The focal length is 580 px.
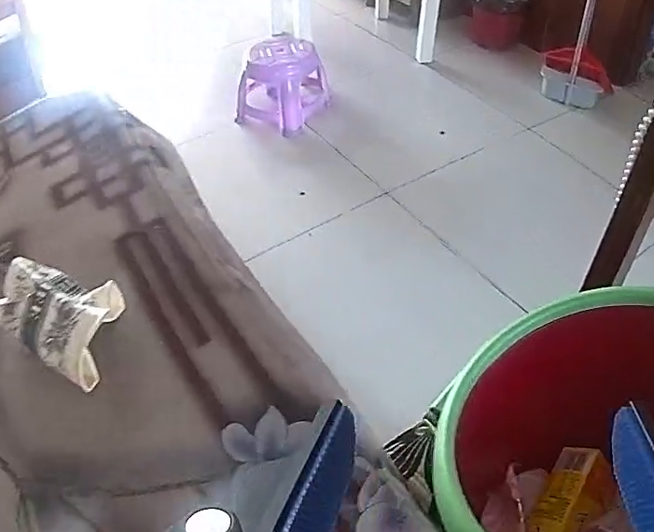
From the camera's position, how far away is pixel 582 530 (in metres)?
0.385

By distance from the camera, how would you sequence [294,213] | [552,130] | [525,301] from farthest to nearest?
[552,130] → [294,213] → [525,301]

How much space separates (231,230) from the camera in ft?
4.970

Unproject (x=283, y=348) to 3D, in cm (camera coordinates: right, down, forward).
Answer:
(-2.7, 4.8, 33.6)

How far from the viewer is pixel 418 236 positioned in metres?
1.460

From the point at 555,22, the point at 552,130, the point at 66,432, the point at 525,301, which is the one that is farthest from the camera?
the point at 555,22

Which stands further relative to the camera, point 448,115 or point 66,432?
point 448,115

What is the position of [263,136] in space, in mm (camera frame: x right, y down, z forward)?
(-213, -405, 1802)

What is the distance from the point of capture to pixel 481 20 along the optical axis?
6.945ft

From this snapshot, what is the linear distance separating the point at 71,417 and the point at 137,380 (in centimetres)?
4.9

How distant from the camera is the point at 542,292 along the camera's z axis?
131.1cm

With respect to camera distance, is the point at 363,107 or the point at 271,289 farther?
the point at 363,107

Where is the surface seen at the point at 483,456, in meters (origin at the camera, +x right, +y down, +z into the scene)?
(0.105, 0.134, 0.376)

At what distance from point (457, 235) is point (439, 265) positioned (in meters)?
0.119

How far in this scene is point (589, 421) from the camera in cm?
41.0

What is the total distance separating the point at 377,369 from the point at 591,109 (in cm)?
132.3

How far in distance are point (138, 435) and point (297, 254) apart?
1.145m

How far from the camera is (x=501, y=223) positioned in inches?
58.19

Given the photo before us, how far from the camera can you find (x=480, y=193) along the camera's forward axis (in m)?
1.561

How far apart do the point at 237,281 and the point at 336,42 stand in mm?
2100

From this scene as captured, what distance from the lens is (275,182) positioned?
5.374 feet

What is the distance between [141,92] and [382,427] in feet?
5.264

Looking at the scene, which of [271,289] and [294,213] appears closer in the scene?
[271,289]
